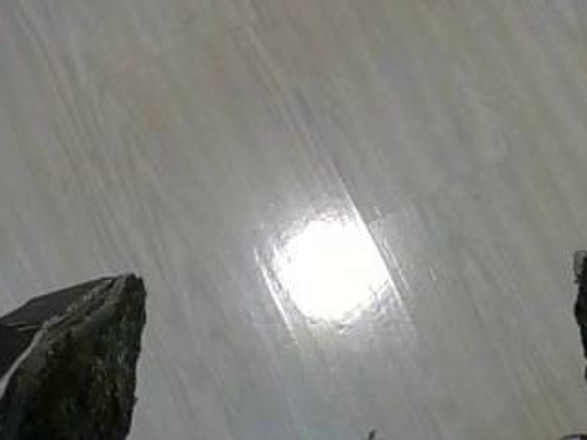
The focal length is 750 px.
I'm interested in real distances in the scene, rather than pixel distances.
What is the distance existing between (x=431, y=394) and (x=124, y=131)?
35.4 centimetres

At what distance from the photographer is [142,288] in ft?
0.348

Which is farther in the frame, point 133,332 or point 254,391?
point 254,391

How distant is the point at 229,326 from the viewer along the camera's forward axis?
643mm

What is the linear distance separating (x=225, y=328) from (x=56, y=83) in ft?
0.879

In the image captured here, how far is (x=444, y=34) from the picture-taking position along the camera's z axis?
0.724m

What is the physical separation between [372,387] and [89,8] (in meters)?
0.428

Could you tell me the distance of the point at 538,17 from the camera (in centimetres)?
74.0

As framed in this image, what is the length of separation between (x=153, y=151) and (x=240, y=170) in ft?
0.258

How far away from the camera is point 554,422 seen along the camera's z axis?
64.8 cm

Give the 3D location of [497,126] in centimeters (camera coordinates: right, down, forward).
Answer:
(19.1, -8.8, 70.9)

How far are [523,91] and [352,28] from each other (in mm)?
174

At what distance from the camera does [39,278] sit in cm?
63.6

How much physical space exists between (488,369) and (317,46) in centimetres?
33.1

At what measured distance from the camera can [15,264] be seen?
636 millimetres

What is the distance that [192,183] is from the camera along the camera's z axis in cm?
66.7

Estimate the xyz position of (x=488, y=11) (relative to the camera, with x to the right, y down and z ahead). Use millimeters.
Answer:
(190, -203, 735)

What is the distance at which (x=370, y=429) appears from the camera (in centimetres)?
63.4

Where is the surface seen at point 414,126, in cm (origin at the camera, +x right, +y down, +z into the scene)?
(11.2, -8.7, 70.0)

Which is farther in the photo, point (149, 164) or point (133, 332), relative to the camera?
point (149, 164)
